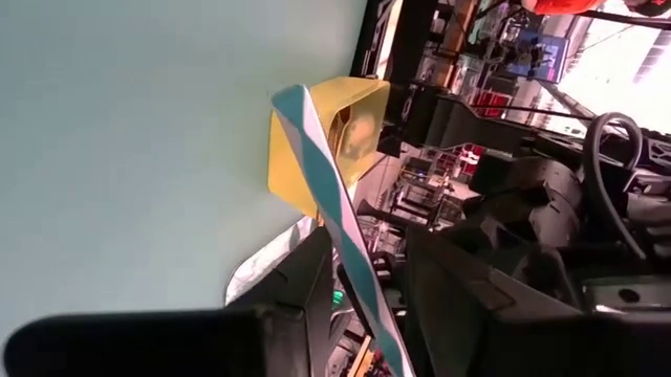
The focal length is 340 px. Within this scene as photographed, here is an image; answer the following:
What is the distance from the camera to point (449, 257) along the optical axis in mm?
81

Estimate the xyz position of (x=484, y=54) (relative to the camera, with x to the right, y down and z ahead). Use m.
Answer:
(1.070, -0.945, 2.431)

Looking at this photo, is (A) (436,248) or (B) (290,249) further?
(B) (290,249)

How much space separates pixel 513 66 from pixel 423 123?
109.45 inches

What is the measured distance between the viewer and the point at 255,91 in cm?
30.4

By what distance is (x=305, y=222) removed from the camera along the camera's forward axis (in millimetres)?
528

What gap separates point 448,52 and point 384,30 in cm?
203.1

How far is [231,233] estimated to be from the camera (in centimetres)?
34.8

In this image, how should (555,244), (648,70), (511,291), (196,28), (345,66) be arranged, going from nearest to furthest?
(511,291) → (555,244) → (196,28) → (345,66) → (648,70)

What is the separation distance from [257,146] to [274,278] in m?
0.280

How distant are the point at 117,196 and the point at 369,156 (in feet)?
1.149

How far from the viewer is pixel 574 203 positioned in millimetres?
217

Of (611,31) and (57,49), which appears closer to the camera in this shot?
(57,49)

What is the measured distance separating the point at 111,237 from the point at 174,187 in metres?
0.054

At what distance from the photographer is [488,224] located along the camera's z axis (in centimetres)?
18.4

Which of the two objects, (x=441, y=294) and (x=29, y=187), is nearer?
(x=441, y=294)

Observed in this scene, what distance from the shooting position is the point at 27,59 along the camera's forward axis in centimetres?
14.7

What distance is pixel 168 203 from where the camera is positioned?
25.1 cm

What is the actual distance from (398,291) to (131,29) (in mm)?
200

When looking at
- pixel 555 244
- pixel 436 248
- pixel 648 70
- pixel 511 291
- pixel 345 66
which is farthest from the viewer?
pixel 648 70

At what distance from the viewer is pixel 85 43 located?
0.165 metres

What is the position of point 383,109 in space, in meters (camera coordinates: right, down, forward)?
(0.066, -0.108, 0.476)

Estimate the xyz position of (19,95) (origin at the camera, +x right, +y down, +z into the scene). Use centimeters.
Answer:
(-13.8, -4.0, 14.8)
